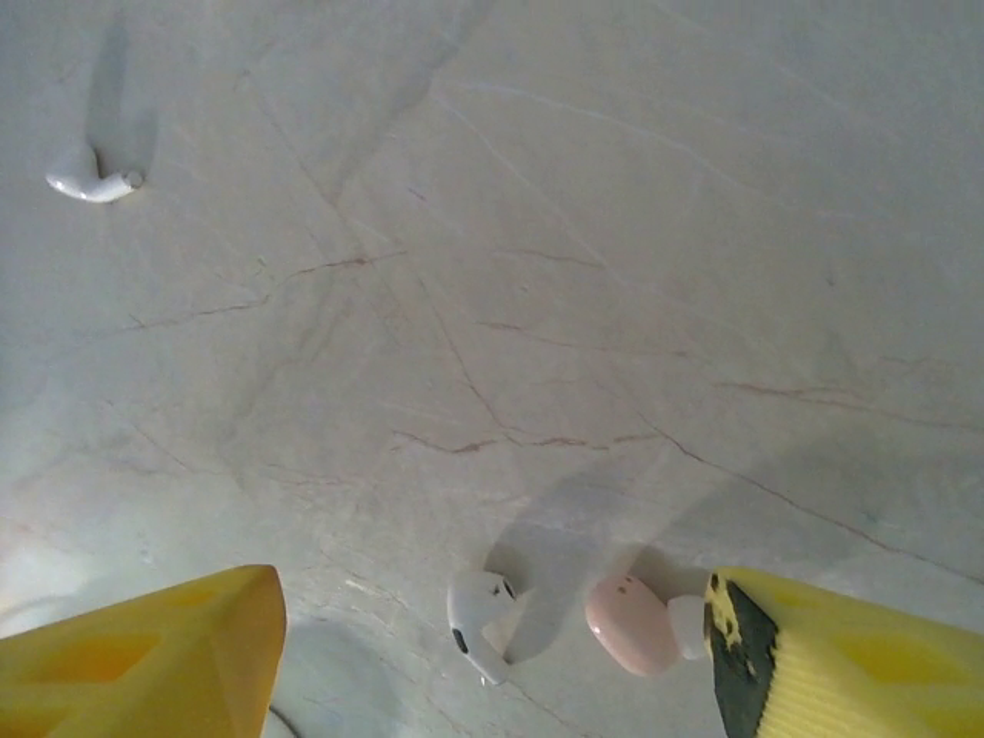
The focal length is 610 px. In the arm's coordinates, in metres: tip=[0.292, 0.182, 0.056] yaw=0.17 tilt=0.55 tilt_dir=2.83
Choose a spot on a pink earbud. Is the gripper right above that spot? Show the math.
Pink earbud: pixel (634, 623)
Spot straight below the gripper: (597, 486)
Error right in the image ~ 0.012 m
Error up in the image ~ -0.025 m
Image right, in the arm's axes = (cos(yaw), sin(yaw)) = (cos(0.17), sin(0.17)) = (0.986, 0.169)
Image up, in the arm's axes = (-sin(yaw), cos(yaw)) = (-0.169, 0.986)
Move = error right * image right + error up * image up = 0.012 * (0.986, 0.169) + (-0.025) * (-0.169, 0.986) = (0.016, -0.023) m
Target = tip + move = (0.292, 0.182) + (0.016, -0.023) = (0.308, 0.159) m
Length of the move = sqrt(0.016**2 + (-0.023)**2) = 0.028 m
Lined up (within 0.02 m)? 0.028 >= 0.02, so no
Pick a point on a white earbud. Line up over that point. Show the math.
White earbud: pixel (482, 623)
Spot straight below the gripper: (597, 486)
Error right in the image ~ -0.025 m
Error up in the image ~ -0.038 m
Image right, in the arm's axes = (cos(yaw), sin(yaw)) = (cos(0.17), sin(0.17)) = (0.986, 0.169)
Image up, in the arm's axes = (-sin(yaw), cos(yaw)) = (-0.169, 0.986)
Move = error right * image right + error up * image up = -0.025 * (0.986, 0.169) + (-0.038) * (-0.169, 0.986) = (-0.018, -0.042) m
Target = tip + move = (0.292, 0.182) + (-0.018, -0.042) = (0.274, 0.140) m
Length of the move = sqrt((-0.018)**2 + (-0.042)**2) = 0.046 m
Already lined up (within 0.02 m)? 0.046 >= 0.02, so no
